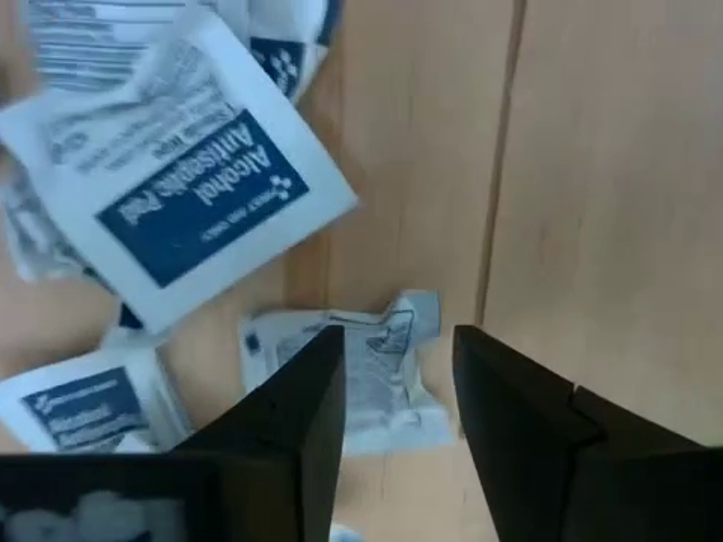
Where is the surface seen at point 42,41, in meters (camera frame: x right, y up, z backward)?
(-0.058, 0.042, -0.088)

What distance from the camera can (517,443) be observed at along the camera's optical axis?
74 mm

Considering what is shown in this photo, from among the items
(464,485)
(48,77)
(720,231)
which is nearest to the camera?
(48,77)

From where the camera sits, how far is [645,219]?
4.25 inches

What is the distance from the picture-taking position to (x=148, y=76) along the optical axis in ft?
0.274

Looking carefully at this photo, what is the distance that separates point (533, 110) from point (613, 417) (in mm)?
63

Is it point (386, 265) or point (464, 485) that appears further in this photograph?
point (464, 485)

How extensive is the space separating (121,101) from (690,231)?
4.69 inches

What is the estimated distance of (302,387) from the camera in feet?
0.247

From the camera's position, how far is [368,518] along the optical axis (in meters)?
0.137

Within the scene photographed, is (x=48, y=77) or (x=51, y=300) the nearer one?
(x=48, y=77)

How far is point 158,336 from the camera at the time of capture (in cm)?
11.4

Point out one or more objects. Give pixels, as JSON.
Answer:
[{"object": "crumpled white packet", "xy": [353, 369]}]

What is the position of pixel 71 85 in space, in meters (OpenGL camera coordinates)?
(-0.052, 0.034, -0.088)

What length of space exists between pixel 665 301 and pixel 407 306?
2.40 inches

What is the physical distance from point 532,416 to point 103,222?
0.082 m

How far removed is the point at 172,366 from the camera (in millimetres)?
122

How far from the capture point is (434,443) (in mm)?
127
